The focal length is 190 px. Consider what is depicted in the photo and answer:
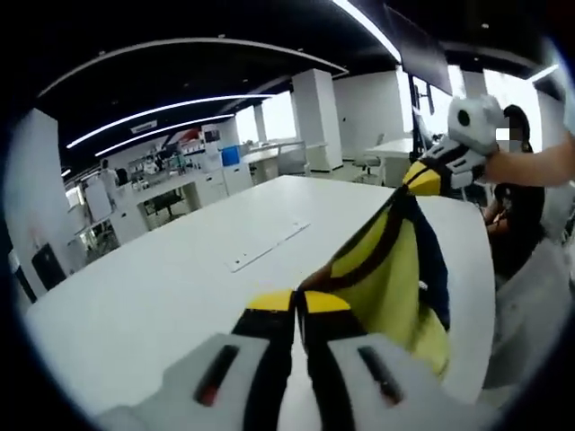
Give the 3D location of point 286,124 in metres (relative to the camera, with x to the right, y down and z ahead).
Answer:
(-0.319, -2.776, 5.658)

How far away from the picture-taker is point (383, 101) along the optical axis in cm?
400.0

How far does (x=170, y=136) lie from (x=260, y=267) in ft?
23.787

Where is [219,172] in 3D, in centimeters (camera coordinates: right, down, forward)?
(-99.4, -49.1, 229.3)

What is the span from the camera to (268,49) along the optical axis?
9.010 ft

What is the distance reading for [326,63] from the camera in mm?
3433

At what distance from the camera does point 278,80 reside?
14.565 feet

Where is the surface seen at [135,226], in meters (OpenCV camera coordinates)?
(-1.803, 0.181, 1.547)

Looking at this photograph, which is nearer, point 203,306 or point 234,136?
point 203,306

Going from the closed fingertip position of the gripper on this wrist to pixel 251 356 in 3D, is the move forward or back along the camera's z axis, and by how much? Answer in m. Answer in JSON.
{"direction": "back", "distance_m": 0.073}

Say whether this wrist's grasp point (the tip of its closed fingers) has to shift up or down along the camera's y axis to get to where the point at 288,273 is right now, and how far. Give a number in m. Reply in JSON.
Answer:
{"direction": "down", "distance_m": 0.094}

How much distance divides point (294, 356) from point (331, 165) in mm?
4668

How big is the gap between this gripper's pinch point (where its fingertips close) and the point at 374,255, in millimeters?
87

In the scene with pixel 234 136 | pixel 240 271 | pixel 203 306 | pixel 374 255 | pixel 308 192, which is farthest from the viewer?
pixel 234 136

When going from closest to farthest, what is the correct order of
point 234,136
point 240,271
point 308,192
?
point 240,271
point 308,192
point 234,136

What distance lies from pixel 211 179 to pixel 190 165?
3.735 metres

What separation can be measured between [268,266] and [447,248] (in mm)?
478

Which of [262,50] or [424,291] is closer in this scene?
[424,291]

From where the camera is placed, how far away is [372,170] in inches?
134.13

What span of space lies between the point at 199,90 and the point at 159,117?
1.986 meters

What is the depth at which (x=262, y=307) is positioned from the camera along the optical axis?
0.297 ft

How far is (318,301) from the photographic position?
3.87 inches

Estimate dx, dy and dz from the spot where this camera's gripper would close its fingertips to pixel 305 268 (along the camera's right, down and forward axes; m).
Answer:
(0.023, 0.085, 0.302)

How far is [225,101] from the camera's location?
214.78 inches

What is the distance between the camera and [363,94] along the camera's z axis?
13.993 feet

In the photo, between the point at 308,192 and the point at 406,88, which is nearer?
the point at 308,192

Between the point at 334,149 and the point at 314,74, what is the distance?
78.84 inches
